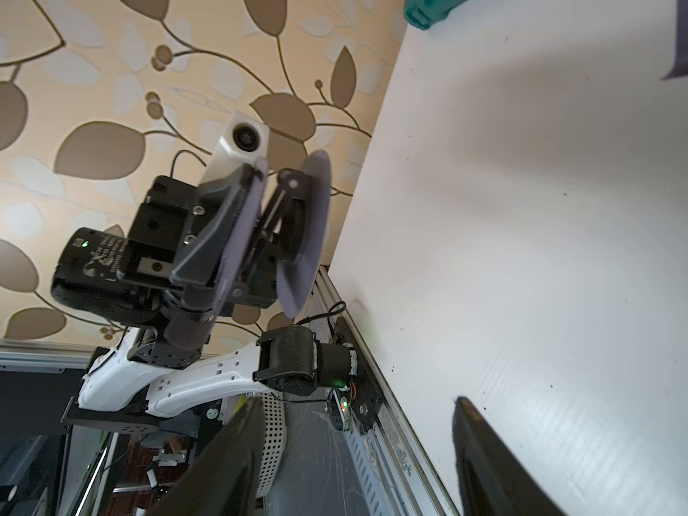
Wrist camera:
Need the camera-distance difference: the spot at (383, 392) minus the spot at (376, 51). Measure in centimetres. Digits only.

-22.3

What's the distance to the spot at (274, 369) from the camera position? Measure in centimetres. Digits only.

40.5

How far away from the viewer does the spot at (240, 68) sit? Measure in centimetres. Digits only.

57.1

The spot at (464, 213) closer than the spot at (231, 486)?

No

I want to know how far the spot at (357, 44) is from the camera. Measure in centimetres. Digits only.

61.0

